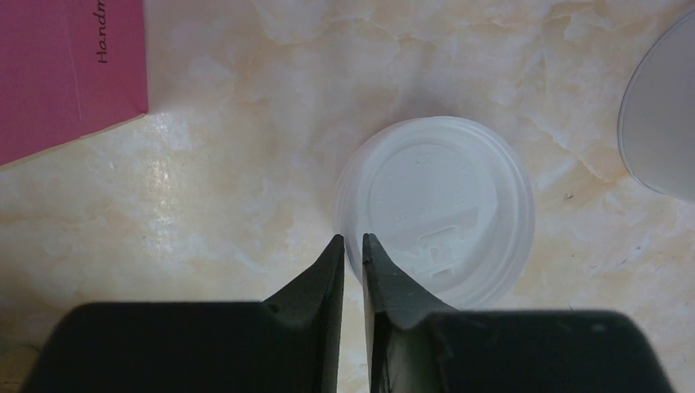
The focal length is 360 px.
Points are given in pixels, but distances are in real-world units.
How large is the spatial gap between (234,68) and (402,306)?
14.1 centimetres

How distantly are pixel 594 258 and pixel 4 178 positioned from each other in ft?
1.09

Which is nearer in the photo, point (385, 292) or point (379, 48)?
point (385, 292)

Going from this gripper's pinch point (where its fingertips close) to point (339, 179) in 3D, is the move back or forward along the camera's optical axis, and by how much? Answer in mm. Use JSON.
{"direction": "forward", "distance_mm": 41}

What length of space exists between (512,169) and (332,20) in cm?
11.3

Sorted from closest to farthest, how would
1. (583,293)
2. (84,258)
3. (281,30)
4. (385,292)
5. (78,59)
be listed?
(385,292)
(78,59)
(281,30)
(84,258)
(583,293)

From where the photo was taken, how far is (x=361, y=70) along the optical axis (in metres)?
0.17

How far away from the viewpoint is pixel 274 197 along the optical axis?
191mm

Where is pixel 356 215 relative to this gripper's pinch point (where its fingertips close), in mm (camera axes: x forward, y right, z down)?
(27, 1, -10)

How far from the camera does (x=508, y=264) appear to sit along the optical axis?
0.18 metres

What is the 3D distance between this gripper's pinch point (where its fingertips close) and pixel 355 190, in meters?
0.04

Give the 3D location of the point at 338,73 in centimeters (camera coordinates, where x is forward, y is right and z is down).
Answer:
(17.1, -0.7, -6.0)

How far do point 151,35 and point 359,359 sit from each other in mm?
218

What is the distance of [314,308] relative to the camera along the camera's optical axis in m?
0.07

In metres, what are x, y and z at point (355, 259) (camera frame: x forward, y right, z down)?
(0.174, 0.001, 0.031)

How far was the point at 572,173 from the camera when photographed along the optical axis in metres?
0.20

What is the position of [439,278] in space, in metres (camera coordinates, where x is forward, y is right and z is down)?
(0.189, 0.046, 0.044)

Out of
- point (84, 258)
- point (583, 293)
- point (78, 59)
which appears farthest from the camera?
point (583, 293)

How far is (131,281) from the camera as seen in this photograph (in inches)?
7.93

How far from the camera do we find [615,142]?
0.641 feet

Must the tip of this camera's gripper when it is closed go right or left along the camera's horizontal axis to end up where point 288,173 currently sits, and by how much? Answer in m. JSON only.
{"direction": "left", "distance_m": 0.034}

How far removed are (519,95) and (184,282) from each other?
211 millimetres

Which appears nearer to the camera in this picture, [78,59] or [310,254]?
[78,59]

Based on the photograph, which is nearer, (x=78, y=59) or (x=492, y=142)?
(x=78, y=59)

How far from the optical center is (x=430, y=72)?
0.17 m

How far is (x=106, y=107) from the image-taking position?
0.14m

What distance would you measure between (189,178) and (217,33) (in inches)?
2.87
